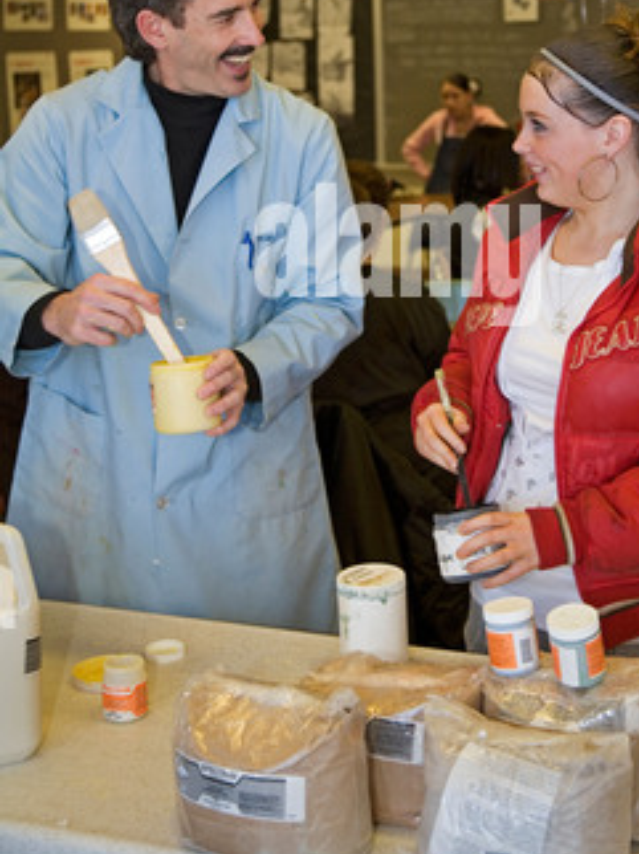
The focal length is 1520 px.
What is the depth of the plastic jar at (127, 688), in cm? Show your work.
Endpoints: (125, 653), (125, 723)
Real size ≈ 8.4 cm
Apparent size = 723 - 653 = 70 px
Depth = focal length * real size / apparent size = 1520 * 8.4 / 70 = 182.4 cm
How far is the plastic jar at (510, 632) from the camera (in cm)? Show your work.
Endpoints: (505, 597), (515, 677)
Real size ≈ 8.2 cm
Apparent size = sqrt((515 - 505)^2 + (677 - 597)^2) = 81 px
Depth = focal length * real size / apparent size = 1520 * 8.2 / 81 = 153.9 cm
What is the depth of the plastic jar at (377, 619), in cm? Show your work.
Endpoints: (379, 563), (379, 659)
Real size ≈ 11.2 cm
Apparent size = 659 - 563 = 96 px
Depth = focal length * real size / apparent size = 1520 * 11.2 / 96 = 177.3 cm
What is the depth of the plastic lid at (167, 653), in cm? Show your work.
Endpoints: (144, 652), (185, 650)
Real size ≈ 5.5 cm
Apparent size = sqrt((185 - 144)^2 + (652 - 650)^2) = 41 px
Depth = focal length * real size / apparent size = 1520 * 5.5 / 41 = 203.9 cm
